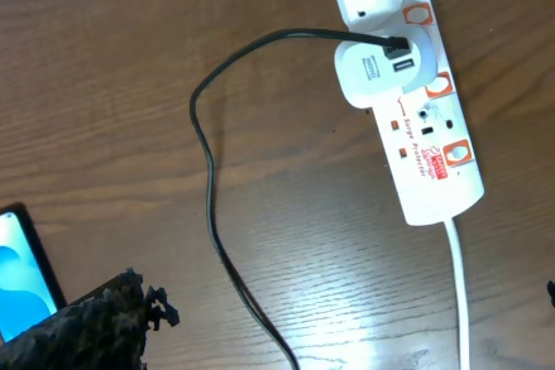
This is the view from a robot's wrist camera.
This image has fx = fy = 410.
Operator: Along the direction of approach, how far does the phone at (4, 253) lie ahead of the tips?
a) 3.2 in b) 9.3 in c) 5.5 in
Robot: b) 9.3 in
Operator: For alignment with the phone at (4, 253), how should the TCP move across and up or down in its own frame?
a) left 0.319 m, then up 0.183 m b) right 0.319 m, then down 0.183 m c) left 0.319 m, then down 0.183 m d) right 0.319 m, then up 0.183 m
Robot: c) left 0.319 m, then down 0.183 m
